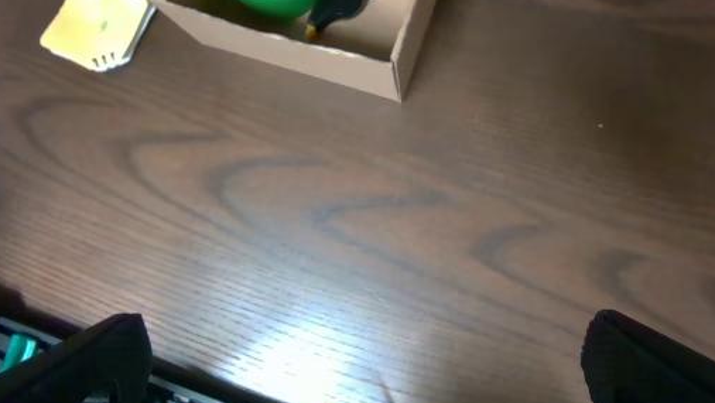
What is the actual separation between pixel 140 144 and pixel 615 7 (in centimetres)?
42.5

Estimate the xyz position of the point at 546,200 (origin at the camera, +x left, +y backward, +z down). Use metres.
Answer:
(-0.150, -0.363, -0.001)

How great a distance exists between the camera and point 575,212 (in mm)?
359

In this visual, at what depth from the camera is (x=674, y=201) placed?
0.349m

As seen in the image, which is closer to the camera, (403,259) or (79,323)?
(403,259)

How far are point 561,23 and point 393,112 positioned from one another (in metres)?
0.157

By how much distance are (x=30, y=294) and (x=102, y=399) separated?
0.422 meters

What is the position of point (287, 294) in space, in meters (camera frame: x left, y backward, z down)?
(0.058, -0.388, 0.077)

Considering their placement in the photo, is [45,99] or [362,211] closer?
[362,211]

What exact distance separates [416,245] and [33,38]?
41.5 cm

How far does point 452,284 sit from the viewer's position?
0.369 m

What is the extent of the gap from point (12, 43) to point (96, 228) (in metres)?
0.207

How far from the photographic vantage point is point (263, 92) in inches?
15.79

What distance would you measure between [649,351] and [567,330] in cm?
31.2

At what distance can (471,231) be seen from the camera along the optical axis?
37.0 centimetres

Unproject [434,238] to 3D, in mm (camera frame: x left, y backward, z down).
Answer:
(-63, -373, 29)

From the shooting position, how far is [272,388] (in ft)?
1.261

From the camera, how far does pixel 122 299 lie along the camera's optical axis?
408mm

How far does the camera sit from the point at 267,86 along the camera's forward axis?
0.401m

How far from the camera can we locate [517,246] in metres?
0.364

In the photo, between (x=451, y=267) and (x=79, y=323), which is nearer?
(x=451, y=267)
